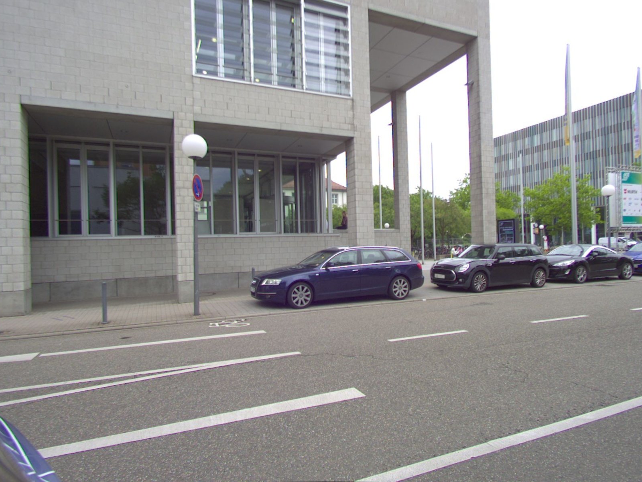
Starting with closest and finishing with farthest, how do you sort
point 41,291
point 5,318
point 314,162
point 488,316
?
point 488,316
point 5,318
point 41,291
point 314,162

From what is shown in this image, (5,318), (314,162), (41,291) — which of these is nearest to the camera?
(5,318)

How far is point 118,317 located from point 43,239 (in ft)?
17.8

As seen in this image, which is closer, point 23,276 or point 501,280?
point 23,276

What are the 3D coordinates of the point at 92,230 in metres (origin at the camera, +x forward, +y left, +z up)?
(13.24, 7.42, 0.33)

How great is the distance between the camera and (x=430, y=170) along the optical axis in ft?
113

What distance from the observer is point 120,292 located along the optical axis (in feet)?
40.7

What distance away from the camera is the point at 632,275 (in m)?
14.9

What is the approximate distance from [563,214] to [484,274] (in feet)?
142

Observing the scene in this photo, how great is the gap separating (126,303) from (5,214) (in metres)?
4.05

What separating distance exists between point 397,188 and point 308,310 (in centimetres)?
1198

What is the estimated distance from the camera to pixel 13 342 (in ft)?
24.1

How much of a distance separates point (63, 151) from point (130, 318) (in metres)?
6.23

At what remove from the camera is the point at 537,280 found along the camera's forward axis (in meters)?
12.8

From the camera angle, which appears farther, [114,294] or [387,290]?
[114,294]

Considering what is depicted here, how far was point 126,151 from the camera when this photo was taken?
42.9ft

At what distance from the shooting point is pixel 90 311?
10719 millimetres

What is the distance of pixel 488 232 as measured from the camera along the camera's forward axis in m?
14.9

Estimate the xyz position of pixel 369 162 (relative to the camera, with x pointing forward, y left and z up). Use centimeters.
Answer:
(1296, -158, 247)

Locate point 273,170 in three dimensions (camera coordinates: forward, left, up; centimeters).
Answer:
(1790, 211, 307)

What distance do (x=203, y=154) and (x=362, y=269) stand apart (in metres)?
4.72

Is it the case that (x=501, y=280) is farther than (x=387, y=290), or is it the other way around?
(x=501, y=280)

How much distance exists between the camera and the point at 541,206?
1923 inches
